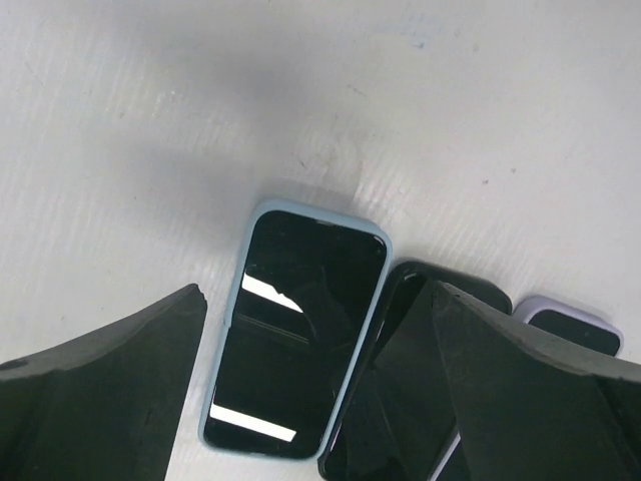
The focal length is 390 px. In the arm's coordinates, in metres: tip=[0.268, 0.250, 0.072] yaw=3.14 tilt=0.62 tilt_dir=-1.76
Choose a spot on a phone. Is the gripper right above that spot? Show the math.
Phone: at (312, 266)
Where the gripper would land: (305, 253)
Gap right in the picture ≈ 0.004 m
Gap up in the picture ≈ -0.008 m
Picture right, in the arm's axes = (cos(yaw), sin(yaw)) = (cos(3.14), sin(3.14)) = (-1.000, 0.002)
Picture up, in the arm's axes = (-sin(yaw), cos(yaw)) = (-0.002, -1.000)
Move = gap right × picture right + gap up × picture up = 0.004 × (-1.000, 0.002) + (-0.008) × (-0.002, -1.000) = (-0.004, 0.008) m
Target = tip + move = (0.268, 0.250) + (-0.004, 0.008) = (0.264, 0.258) m
Length of the move = √((-0.004)² + 0.008²) = 0.009 m
Lined up (within 0.02 m)? 0.009 < 0.02, so yes
